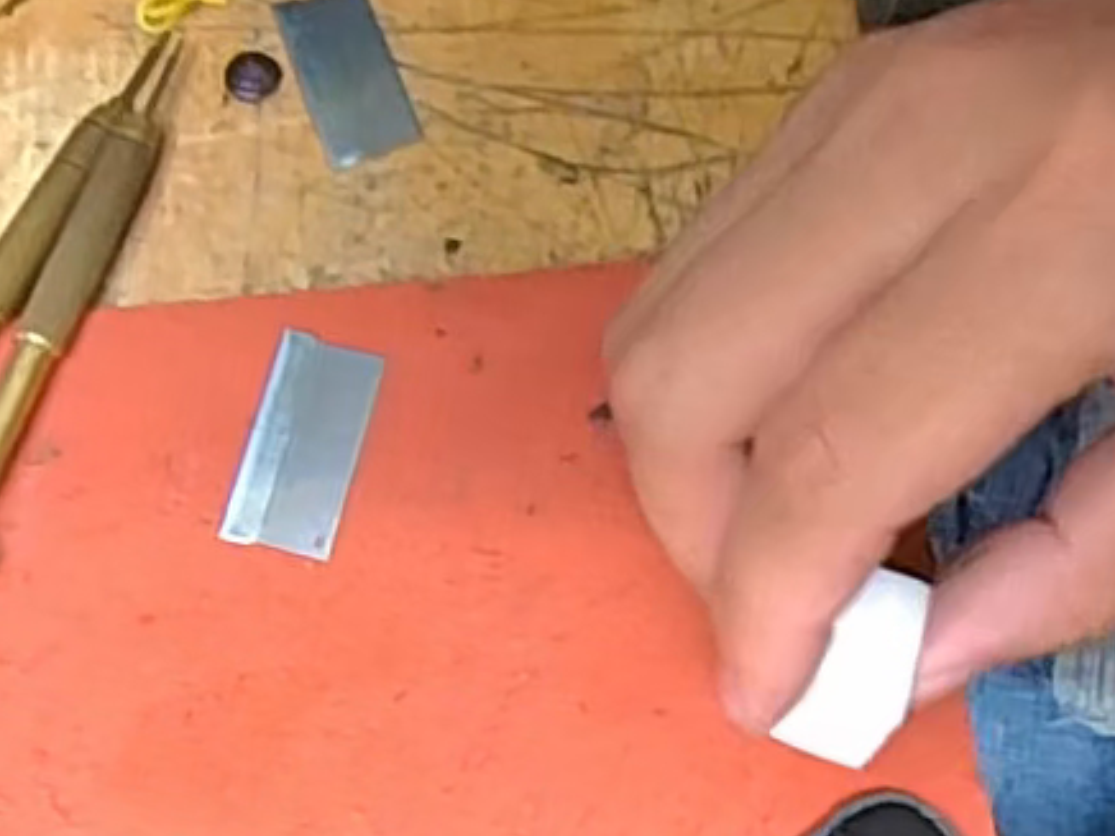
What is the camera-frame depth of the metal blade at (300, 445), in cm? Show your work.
Opposite edges: (332, 343), (271, 549)
True span across the view ≈ 3.7 cm
Span in pixels = √((332 - 271)² + (549 - 343)²) = 215 px
Focal length ≈ 1440 px
Depth = focal length · true span / span in pixels = 1440 · 3.7 / 215 = 24.8 cm
